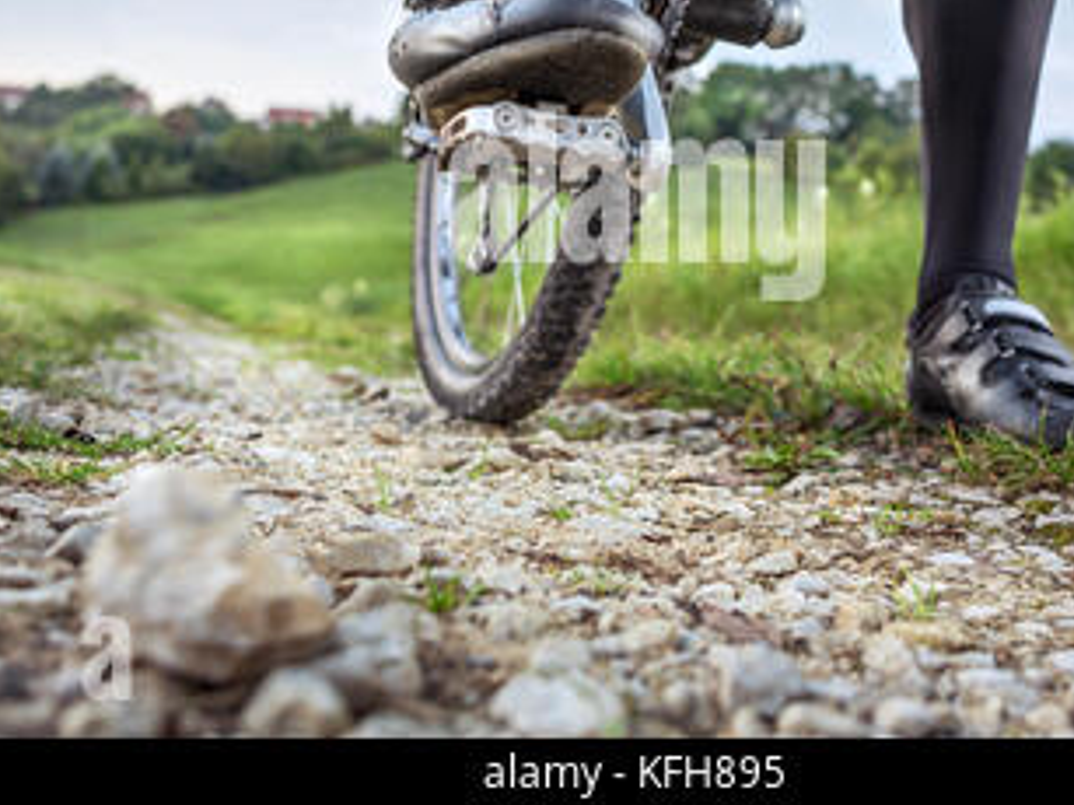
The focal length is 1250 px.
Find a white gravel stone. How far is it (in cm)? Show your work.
Location: (201, 582)
Opposite edges: (117, 519), (299, 656)
Apparent size = sqrt((299 - 117)^2 + (656 - 519)^2) = 228 px
True size: about 6.1 cm
Depth = focal length * true size / apparent size = 1250 * 6.1 / 228 = 33.4 cm
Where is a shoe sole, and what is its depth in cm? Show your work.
Location: (540, 75)
Opposite edges: (414, 92), (645, 61)
Apparent size = sqrt((645 - 414)^2 + (92 - 61)^2) = 233 px
True size: about 11.3 cm
Depth = focal length * true size / apparent size = 1250 * 11.3 / 233 = 60.6 cm
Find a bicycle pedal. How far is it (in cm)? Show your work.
Location: (533, 141)
Opposite edges: (442, 138), (631, 148)
Apparent size = sqrt((631 - 442)^2 + (148 - 138)^2) = 189 px
True size: about 9.2 cm
Depth = focal length * true size / apparent size = 1250 * 9.2 / 189 = 60.8 cm
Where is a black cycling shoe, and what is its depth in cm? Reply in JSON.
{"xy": [516, 22], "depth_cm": 59.0}
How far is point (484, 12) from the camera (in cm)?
59.8
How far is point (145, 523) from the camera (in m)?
0.337
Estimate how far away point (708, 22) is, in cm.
70.6
